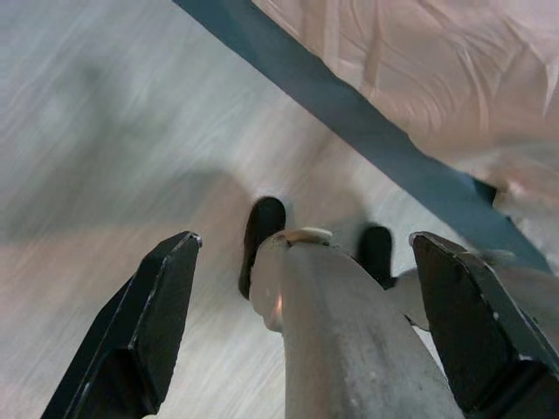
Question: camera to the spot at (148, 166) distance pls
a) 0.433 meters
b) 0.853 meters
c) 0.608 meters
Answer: c)

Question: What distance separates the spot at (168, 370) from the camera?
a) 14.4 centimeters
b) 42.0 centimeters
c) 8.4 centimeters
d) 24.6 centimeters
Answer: c)

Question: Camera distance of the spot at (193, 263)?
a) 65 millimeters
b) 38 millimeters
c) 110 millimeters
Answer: c)

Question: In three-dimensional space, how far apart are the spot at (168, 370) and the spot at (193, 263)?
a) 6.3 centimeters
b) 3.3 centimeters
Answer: b)

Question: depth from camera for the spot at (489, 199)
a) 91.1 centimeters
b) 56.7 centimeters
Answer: b)

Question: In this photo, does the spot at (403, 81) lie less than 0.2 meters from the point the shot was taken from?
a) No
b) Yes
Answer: a)

